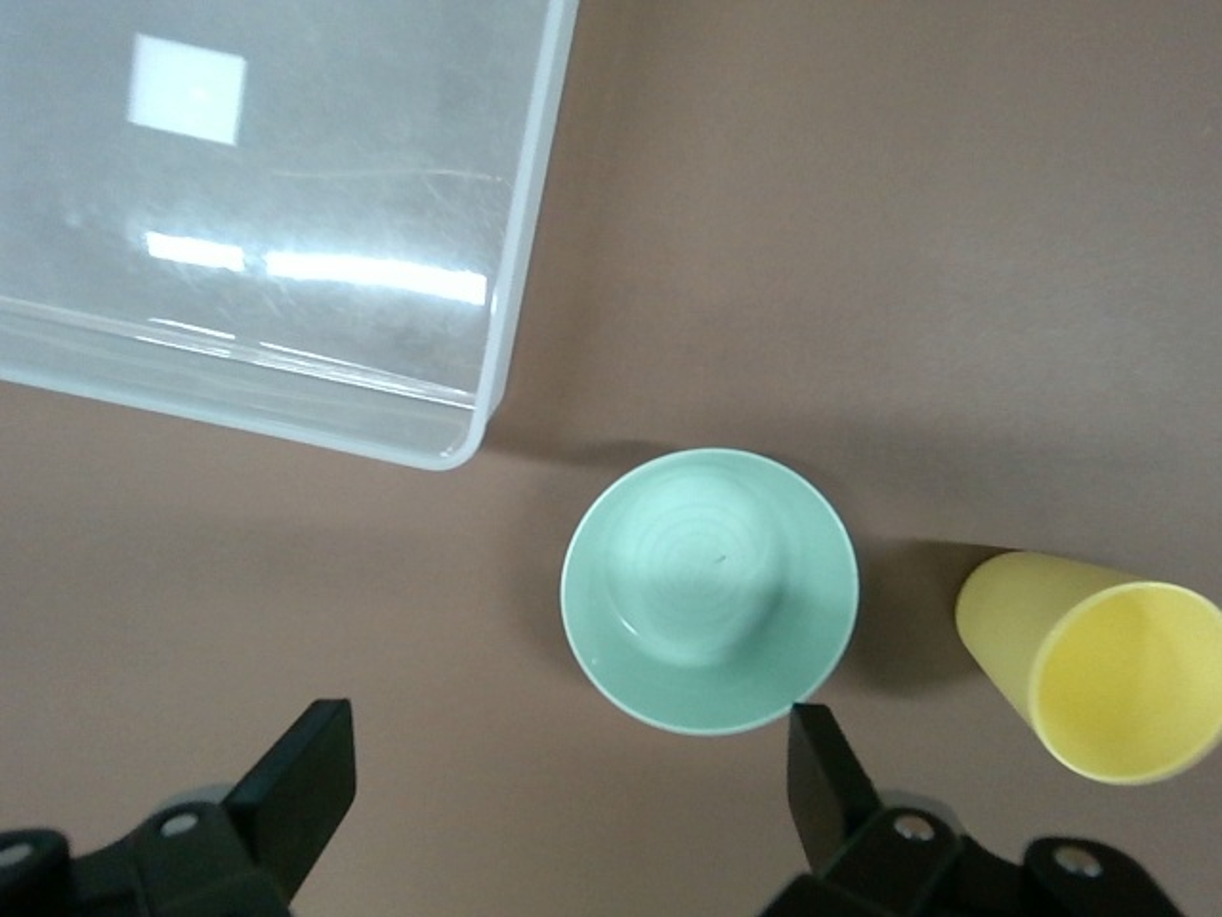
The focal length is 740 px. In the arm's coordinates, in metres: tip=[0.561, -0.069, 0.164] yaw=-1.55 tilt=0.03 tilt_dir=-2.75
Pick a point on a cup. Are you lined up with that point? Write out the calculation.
Cup: at (1104, 658)
Going straight down, the gripper lands at: (590, 568)
Error right in the image ≈ 0.223 m
Error up in the image ≈ -0.044 m
Image right, in the arm's axes = (cos(yaw), sin(yaw)) = (cos(-1.55), sin(-1.55)) = (0.021, -1.000)
Image up, in the arm's axes = (-sin(yaw), cos(yaw)) = (1.000, 0.021)
Move = error right × image right + error up × image up = 0.223 × (0.021, -1.000) + (-0.044) × (1.000, 0.021) = (-0.039, -0.224) m
Goal = tip + move = (0.561, -0.069) + (-0.039, -0.224) = (0.522, -0.293) m
Length of the move = √((-0.039)² + (-0.224)²) = 0.227 m
Lined up (within 0.02 m)? 0.227 ≥ 0.02, so no
